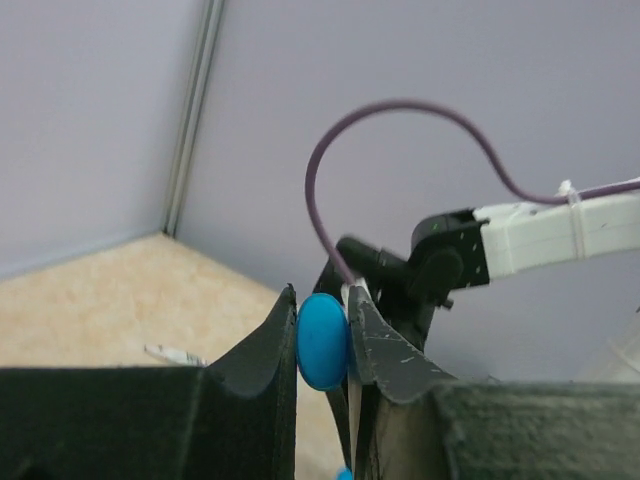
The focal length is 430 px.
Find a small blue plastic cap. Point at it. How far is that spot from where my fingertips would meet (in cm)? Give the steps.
Where the fingertips would meet: at (327, 296), depth ≈ 14.9 cm
Small blue plastic cap: at (321, 317), depth ≈ 11.8 cm
Ahead = object depth − fingertip depth = 11.8 − 14.9 = -3.1 cm
Right of the fingertips ≈ -0.2 cm
Down from the fingertips ≈ 0.2 cm
Distance = √(ahead² + right² + down²) = √((-3.1)² + (-0.2)² + 0.2²) = 3.1 cm
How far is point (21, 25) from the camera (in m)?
0.536
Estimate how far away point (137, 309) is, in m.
0.659
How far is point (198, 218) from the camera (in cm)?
95.1
